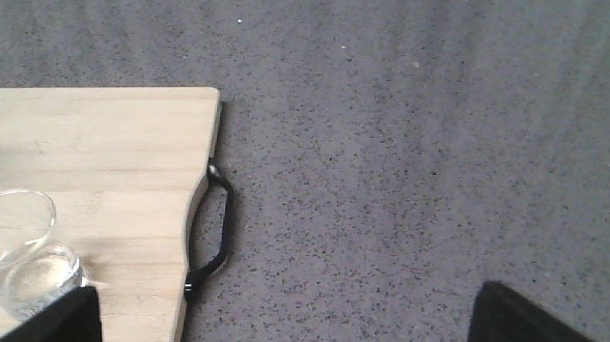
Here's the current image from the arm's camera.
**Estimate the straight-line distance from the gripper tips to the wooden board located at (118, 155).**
The gap is 29.6 centimetres.

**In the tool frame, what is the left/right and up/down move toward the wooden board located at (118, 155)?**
Move the gripper 12.7 centimetres left and 4.4 centimetres down.

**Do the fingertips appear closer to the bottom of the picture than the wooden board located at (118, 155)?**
Yes.

